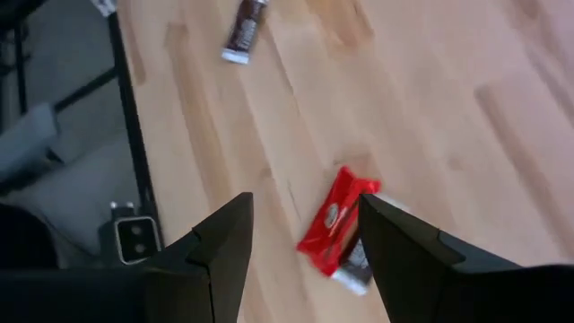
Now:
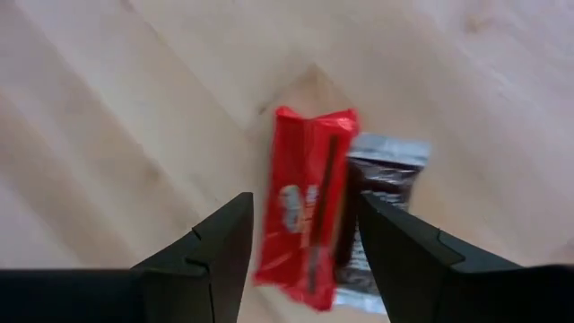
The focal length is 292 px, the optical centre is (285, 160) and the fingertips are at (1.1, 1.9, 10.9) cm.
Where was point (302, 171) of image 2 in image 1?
[343, 199]
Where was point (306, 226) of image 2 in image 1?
[334, 226]
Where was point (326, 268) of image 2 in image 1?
[336, 252]
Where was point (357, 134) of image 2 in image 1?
[376, 192]
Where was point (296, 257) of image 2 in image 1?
[323, 241]
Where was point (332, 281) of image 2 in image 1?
[337, 261]
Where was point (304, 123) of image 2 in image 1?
[352, 179]
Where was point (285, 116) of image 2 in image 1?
[345, 171]
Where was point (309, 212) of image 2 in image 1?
[339, 220]
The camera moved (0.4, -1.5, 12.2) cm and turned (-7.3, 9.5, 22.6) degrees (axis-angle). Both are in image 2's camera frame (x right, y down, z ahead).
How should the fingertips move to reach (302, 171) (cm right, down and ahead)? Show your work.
In image 1: (343, 199)
Lens distortion: small, but the parallax is too slight for a reliable depth
Depth by eye ≈ 11.6 cm
Right of the camera = (x - centre x) × depth / focal length = (302 - 285) × 11.6 / 292 = 0.7 cm
Down from the camera = (y - centre y) × depth / focal length = (171 - 160) × 11.6 / 292 = 0.4 cm
From the fingertips = (right, down, depth) - fingertips = (0.7, 0.4, 11.6) - (1.1, 1.9, 10.9) = (-0.4, -1.5, 0.7) cm
If I closed now, would that point be between the fingertips? maybe
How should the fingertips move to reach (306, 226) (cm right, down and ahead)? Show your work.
In image 1: (334, 226)
Lens distortion: small
With the camera's turn undone = (334, 226) rotated by (7.3, -9.5, -22.6) degrees = (300, 174)
Shift in y = 174 - 226 = -52 px
Pixels from centre = 174 - 160 = 14 px
Depth = (focal length × move down - pixels from centre × move ahead) / shift = (292 × (-1.5) - 14 × 12.2) / (-52) = (-438 - 170.8) / (-52) = -608.8 / (-52) = 11.7 cm
Right of the camera = (x - centre x) × depth / focal length = (306 - 285) × 11.7 / 292 = 0.8 cm
Down from the camera = (y - centre y) × depth / focal length = (226 - 160) × 11.7 / 292 = 2.6 cm
From the fingertips = (right, down, depth) - fingertips = (0.8, 2.6, 11.7) - (1.1, 1.9, 10.9) = (-0.3, 0.7, 0.8) cm
If I closed now, would that point be between the fingertips? maybe
